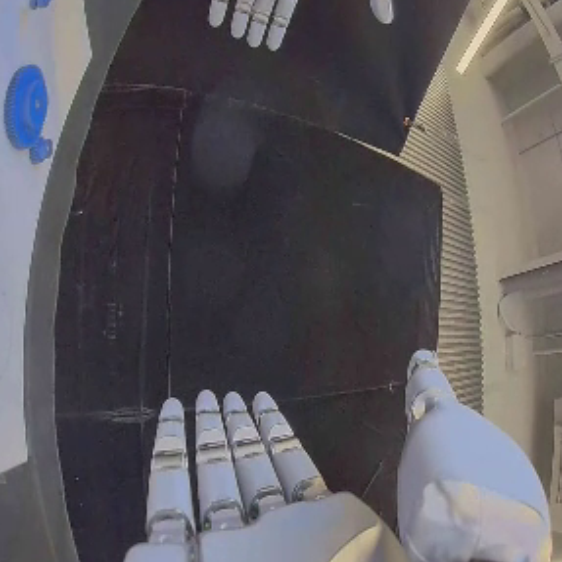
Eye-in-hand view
**Estimate the true distance between the spot at [492, 114] and the spot at [335, 208]. A rough figure will do. Use a full sentence.**
Taking depth into account, the spot at [492, 114] and the spot at [335, 208] are 2159 millimeters apart.

**which one is more distant the spot at [474, 120] or the spot at [159, 140]
Use a full sentence.**
Looking at the spot at [474, 120] and the spot at [159, 140], the one further back is the spot at [474, 120].

**how far away is the spot at [279, 369] from the camera in this shot
A rough figure will do. Use a full sentence.**
The spot at [279, 369] lies at roughly 791 millimeters from the camera.

**Depth of the spot at [533, 192] from the viewer? A rough figure will do. Use a full sentence.**
The camera is separated from the spot at [533, 192] by 1663 millimeters.

**Check whether the spot at [492, 114] lies at a greater depth than the spot at [335, 208]. Answer yes or no.**
yes

